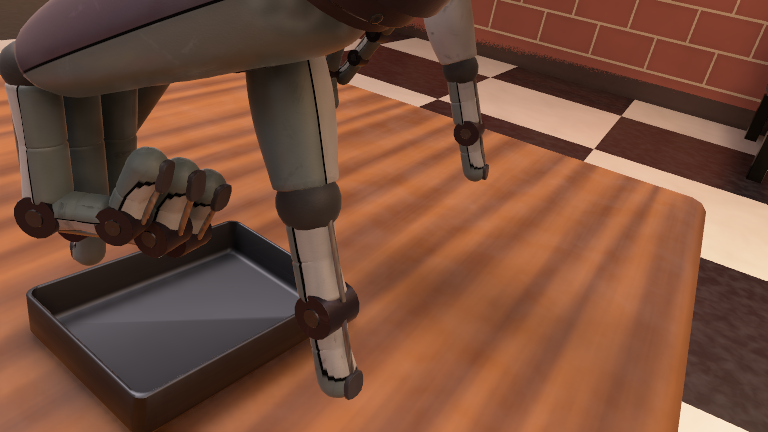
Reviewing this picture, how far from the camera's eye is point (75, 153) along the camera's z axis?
197 millimetres

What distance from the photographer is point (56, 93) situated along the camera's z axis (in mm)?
170

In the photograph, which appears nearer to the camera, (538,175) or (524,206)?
(524,206)

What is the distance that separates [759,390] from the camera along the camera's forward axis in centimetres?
168.3

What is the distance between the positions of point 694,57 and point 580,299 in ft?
15.547

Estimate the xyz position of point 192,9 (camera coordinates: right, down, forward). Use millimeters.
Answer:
(-44, -47, 137)

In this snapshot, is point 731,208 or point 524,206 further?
point 731,208

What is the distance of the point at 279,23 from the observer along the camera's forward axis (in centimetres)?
14.0

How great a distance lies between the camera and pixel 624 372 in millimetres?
437

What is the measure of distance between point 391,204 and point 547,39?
4812 mm

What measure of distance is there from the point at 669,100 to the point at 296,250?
201.81 inches

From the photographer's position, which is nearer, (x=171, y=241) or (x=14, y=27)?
(x=171, y=241)

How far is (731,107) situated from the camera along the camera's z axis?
14.840 ft

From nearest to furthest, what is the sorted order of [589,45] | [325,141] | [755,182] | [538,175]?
[325,141], [538,175], [755,182], [589,45]

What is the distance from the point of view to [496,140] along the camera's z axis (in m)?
0.866

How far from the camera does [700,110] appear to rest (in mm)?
4629

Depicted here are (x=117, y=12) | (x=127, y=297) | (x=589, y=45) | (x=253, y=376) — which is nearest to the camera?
(x=117, y=12)

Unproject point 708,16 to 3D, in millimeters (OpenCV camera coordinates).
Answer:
(2378, -1462, 4405)

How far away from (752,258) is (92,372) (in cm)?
272.6

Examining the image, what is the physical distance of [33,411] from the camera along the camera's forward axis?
318mm

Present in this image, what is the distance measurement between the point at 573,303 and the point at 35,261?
1.378ft

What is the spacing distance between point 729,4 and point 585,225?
457.1 cm

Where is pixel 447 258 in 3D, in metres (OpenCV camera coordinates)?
(0.057, 0.038, 0.539)
